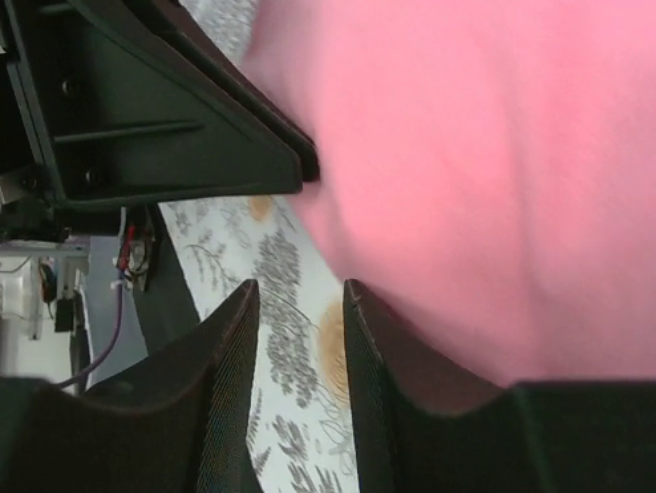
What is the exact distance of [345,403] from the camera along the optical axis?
205 mm

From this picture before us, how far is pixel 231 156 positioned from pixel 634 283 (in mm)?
111

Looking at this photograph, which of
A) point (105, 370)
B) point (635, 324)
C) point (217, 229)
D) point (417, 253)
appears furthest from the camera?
point (105, 370)

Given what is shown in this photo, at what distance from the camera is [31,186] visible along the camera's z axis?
167mm

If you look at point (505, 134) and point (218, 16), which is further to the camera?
point (218, 16)

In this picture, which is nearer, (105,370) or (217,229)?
(217,229)

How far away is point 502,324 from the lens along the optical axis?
134 mm

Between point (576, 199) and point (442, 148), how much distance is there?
39 millimetres

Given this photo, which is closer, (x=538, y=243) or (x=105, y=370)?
(x=538, y=243)

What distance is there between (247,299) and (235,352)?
0.03m

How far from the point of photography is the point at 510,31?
0.13 metres

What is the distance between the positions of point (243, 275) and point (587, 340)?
0.671 ft

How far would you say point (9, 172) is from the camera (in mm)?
161

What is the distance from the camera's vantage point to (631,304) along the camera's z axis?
0.343 ft

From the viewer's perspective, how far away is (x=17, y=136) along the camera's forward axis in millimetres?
166

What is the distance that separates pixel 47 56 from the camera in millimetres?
153

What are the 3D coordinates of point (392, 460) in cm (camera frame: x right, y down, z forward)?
(0.8, 2.6, 6.4)

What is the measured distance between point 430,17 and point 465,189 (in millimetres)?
52

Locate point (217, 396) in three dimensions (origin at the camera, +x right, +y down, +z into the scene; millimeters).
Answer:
(-17, 23, 80)

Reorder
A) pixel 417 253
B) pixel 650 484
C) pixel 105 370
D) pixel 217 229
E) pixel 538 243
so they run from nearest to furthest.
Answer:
pixel 650 484
pixel 538 243
pixel 417 253
pixel 217 229
pixel 105 370

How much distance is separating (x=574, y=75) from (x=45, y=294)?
1.11 meters

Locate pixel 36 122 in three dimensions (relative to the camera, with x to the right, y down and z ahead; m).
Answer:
(-0.091, -0.039, 0.157)

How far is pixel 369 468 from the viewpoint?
0.09m
